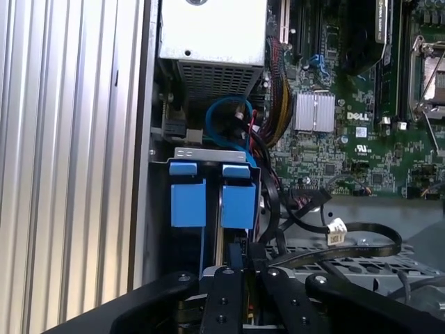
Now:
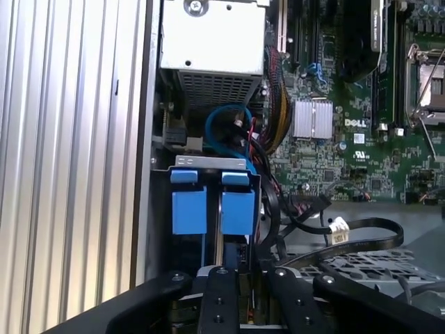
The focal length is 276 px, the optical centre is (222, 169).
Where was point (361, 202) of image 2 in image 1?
[362, 197]
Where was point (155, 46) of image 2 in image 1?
[154, 35]
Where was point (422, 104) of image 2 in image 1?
[426, 98]
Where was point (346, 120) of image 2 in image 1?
[348, 113]
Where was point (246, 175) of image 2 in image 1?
[247, 167]
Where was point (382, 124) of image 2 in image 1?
[384, 118]
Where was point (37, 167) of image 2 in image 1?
[36, 158]
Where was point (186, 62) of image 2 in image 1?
[186, 52]
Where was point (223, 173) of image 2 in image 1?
[224, 166]
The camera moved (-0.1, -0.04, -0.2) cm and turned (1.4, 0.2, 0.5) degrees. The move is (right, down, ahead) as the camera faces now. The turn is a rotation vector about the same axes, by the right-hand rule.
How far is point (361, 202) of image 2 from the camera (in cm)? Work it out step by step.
In image 1: (362, 197)
Lens distortion: small
With the camera's turn undone = (362, 197) rotated by (-1.4, -0.2, -0.5) degrees = (361, 203)
Parallax in y = 203 − 202 = 1 px, too small to triangulate
Depth ≈ 32.9 cm
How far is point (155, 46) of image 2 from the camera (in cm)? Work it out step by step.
In image 1: (154, 35)
Lens distortion: small
With the camera's turn undone = (154, 35) rotated by (-1.4, -0.2, -0.5) degrees = (153, 44)
Parallax in x = 153 − 155 = -2 px, too small to triangulate
Depth ≈ 15.9 cm
